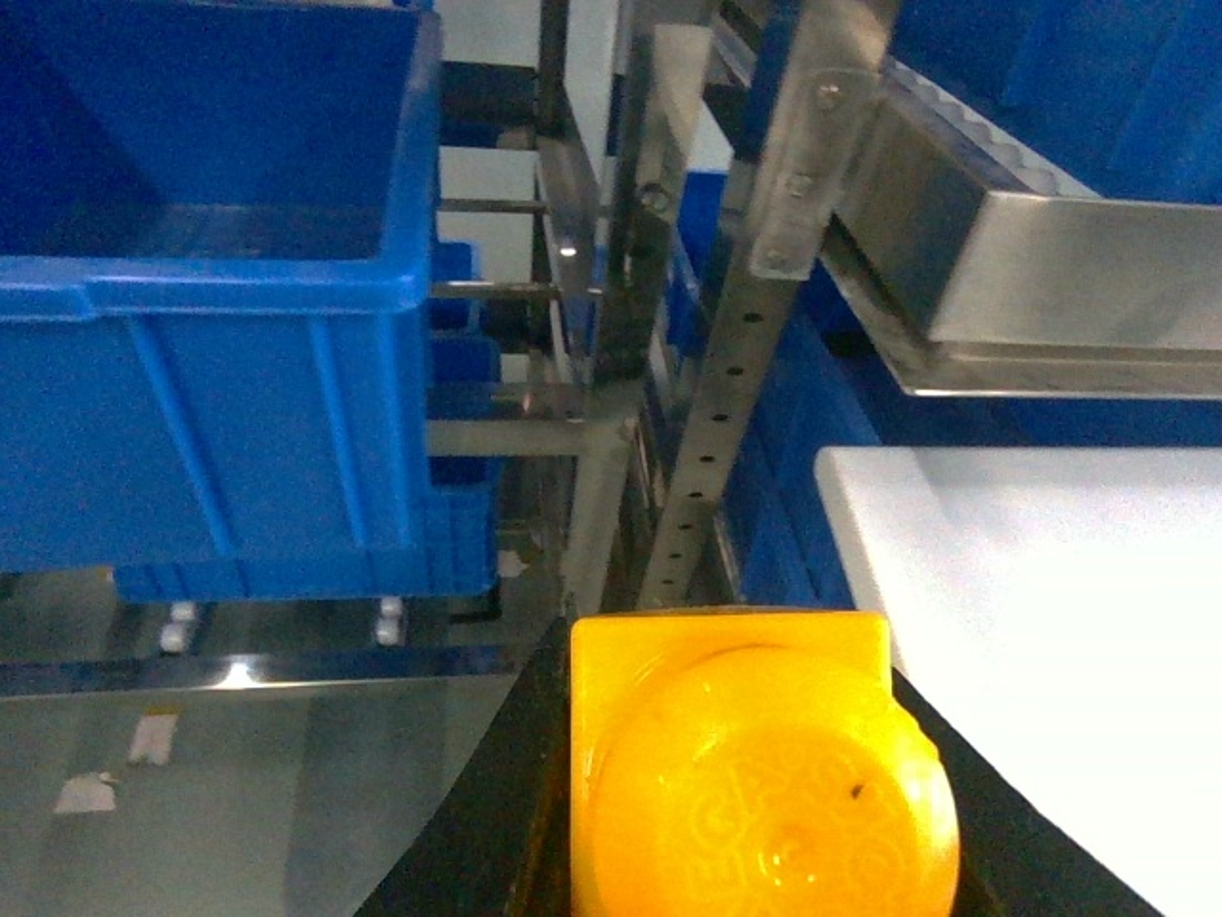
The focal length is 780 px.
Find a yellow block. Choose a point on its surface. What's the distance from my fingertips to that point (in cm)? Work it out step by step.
Where the fingertips would meet: at (697, 656), depth ~ 10.0 cm
Yellow block: at (755, 784), depth ~ 6.1 cm
Forward = object depth - fingertip depth = 6.1 - 10.0 = -3.9 cm
Right of the fingertips ~ 0.1 cm
Down from the fingertips ~ 0.1 cm
Total distance = sqrt(forward**2 + right**2 + down**2) = sqrt((-3.9)**2 + 0.1**2 + 0.1**2) = 3.9 cm
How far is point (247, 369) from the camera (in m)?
0.30
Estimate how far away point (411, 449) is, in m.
0.36
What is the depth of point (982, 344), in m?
0.38
